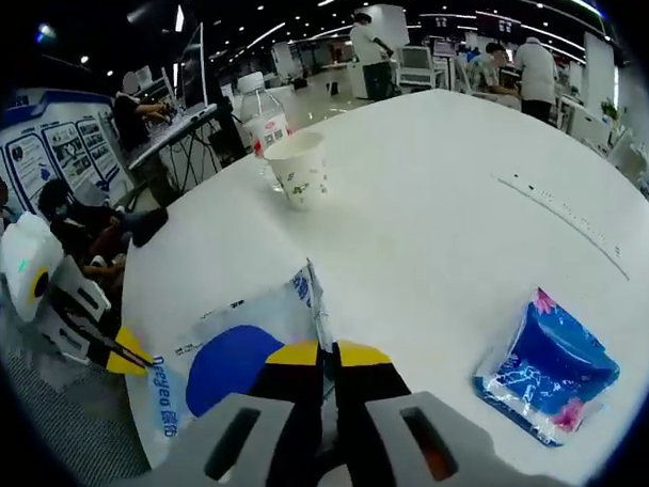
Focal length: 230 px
Which of the two, the paper cup at (299, 169) or the spot at (254, 355), is further from the camera? I think the paper cup at (299, 169).
What's the camera depth reading for the spot at (415, 95) in centimetres? About 60.6 centimetres.
How far back from the lens is the spot at (183, 230) in centimetres? It's 32.2 centimetres away.
I need to know if the spot at (252, 248) is closer than 10 centimetres to the camera. no
